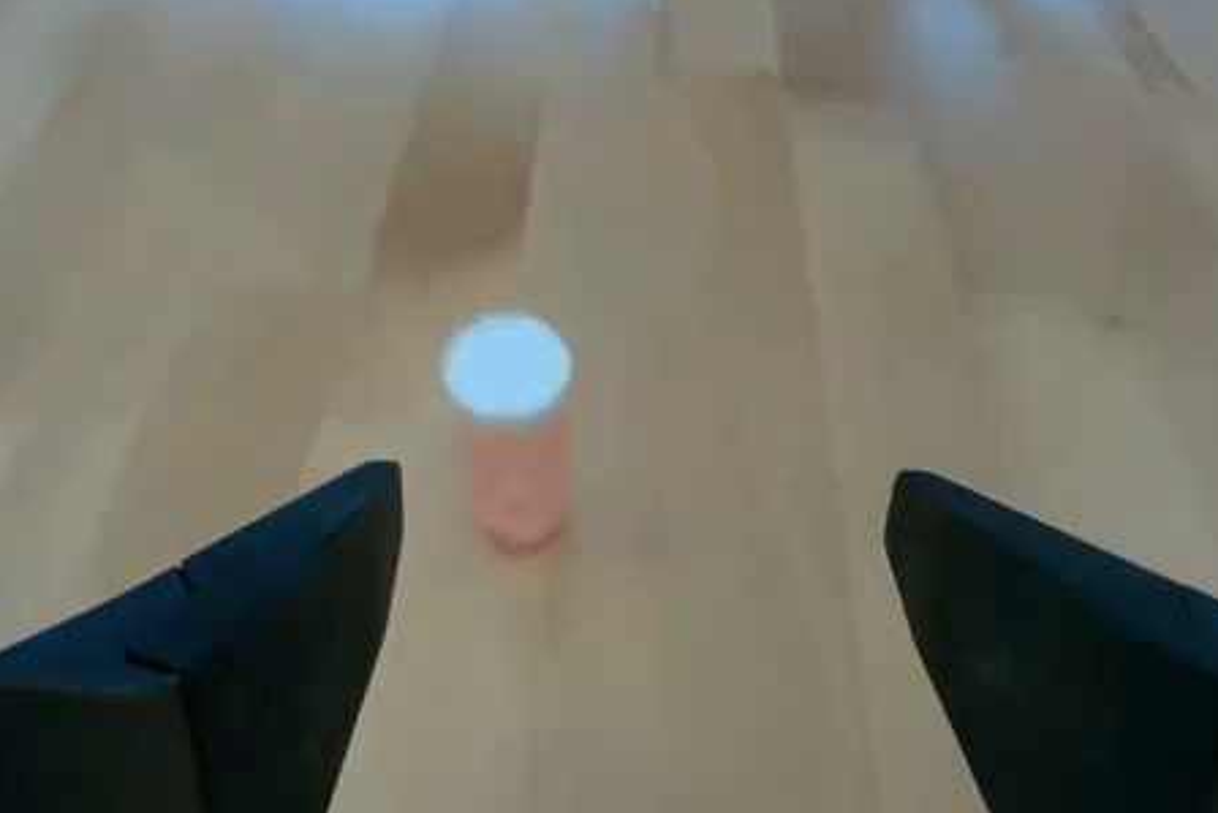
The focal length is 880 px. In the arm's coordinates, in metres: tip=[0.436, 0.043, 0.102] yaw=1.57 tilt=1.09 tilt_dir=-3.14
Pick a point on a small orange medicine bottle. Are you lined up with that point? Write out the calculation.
Small orange medicine bottle: pixel (507, 436)
Spot straight below the gripper: (619, 780)
Error right in the image ≈ -0.023 m
Error up in the image ≈ 0.048 m
Image right, in the arm's axes = (cos(yaw), sin(yaw)) = (cos(1.57), sin(1.57)) = (0.001, 1.000)
Image up, in the arm's axes = (-sin(yaw), cos(yaw)) = (-1.000, 0.001)
Move = error right · image right + error up · image up = -0.023 · (0.001, 1.000) + 0.048 · (-1.000, 0.001) = (-0.048, -0.023) m
New position = tip + move = (0.436, 0.043) + (-0.048, -0.023) = (0.388, 0.020) m
Distance to move = √((-0.048)² + (-0.023)²) = 0.053 m
Lined up (within 0.02 m)? 0.053 ≥ 0.02, so no
